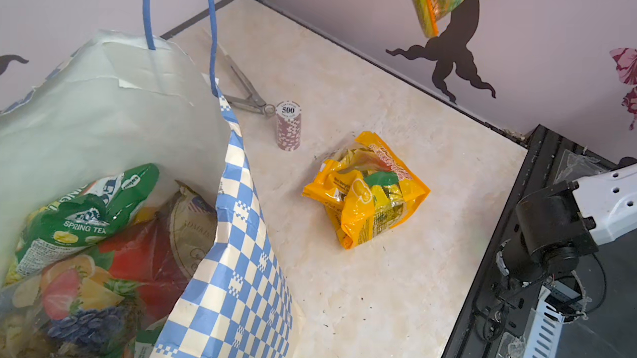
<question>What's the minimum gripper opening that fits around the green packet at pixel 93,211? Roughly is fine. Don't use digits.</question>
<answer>fifty-one millimetres</answer>
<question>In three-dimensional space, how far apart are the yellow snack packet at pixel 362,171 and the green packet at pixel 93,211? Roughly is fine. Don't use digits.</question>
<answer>two hundred ninety-six millimetres</answer>
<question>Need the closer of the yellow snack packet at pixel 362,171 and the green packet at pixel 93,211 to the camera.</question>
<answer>the green packet</answer>
